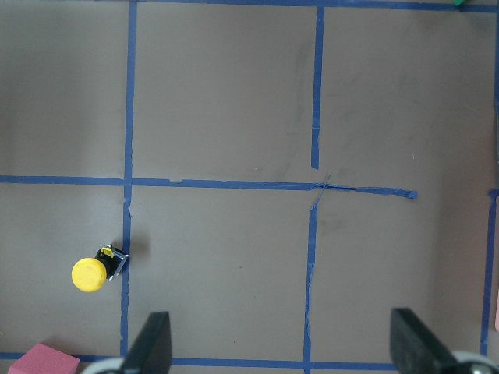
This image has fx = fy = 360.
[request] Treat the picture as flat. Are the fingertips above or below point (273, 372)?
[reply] In the picture, the fingertips are above point (273, 372).
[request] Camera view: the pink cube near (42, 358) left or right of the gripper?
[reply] Left, as far as I can tell.
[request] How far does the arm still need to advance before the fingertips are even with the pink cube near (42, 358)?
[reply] Still 257mm.
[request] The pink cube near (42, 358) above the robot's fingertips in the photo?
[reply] No.
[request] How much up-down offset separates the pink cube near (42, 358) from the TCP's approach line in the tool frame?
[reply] Roughly 178mm down.
